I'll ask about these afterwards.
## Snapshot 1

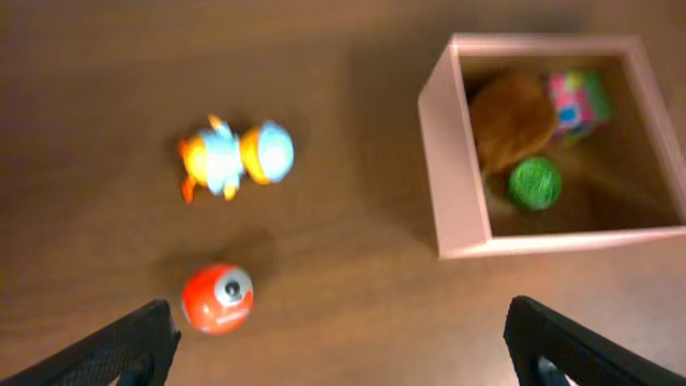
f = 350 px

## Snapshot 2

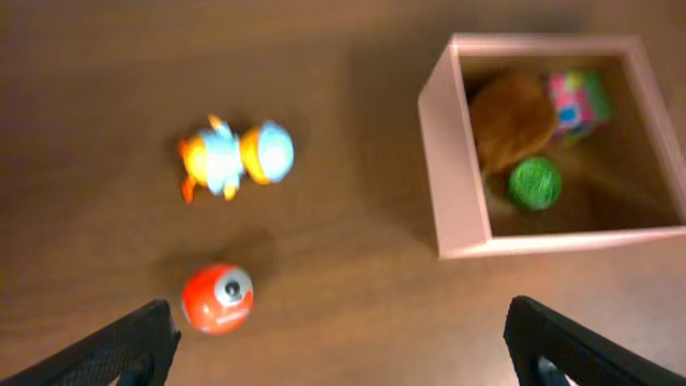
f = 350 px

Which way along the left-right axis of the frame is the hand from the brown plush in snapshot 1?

left

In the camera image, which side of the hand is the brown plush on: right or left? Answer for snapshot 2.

right

